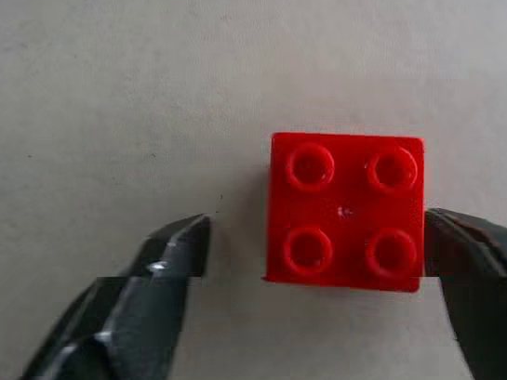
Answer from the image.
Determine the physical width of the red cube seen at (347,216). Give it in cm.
3.6

